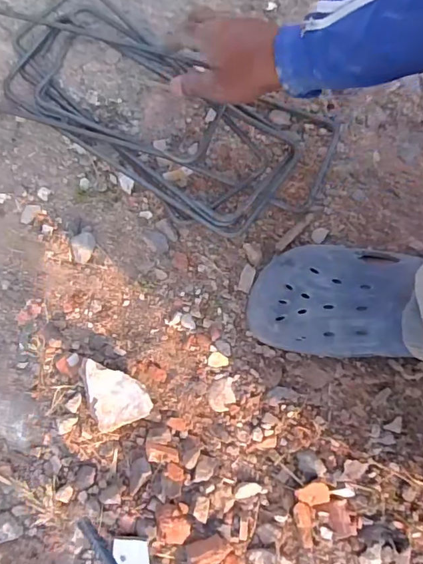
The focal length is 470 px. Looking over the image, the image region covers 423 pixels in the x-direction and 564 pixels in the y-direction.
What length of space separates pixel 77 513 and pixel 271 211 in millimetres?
385

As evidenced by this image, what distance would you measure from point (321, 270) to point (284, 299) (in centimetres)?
5.0

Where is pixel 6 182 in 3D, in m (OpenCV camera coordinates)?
(-0.253, -0.122, 0.543)

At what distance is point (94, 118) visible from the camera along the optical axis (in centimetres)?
56.6

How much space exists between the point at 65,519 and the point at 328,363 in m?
0.308

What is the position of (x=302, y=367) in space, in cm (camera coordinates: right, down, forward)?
(9.1, 9.1, 51.2)

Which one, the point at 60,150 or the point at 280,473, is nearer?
the point at 280,473

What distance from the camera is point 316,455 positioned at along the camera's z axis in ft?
1.621

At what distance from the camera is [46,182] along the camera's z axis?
54.3 cm

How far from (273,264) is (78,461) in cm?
28.6

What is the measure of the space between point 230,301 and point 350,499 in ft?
0.756

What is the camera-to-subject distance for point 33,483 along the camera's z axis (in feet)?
1.462

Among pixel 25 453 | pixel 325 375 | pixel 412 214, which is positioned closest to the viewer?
pixel 25 453

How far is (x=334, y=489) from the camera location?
484mm

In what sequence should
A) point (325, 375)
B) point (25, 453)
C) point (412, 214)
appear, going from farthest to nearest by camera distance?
point (412, 214)
point (325, 375)
point (25, 453)

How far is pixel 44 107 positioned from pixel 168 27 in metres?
0.195

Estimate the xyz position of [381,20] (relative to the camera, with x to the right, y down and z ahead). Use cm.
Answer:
(12.4, -19.8, 38.9)

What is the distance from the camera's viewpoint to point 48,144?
0.556 m

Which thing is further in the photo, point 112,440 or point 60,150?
point 60,150

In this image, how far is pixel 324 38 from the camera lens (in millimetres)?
409

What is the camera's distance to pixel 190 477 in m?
0.472

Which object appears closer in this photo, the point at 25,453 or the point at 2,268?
the point at 25,453

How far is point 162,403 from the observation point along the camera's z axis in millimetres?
494
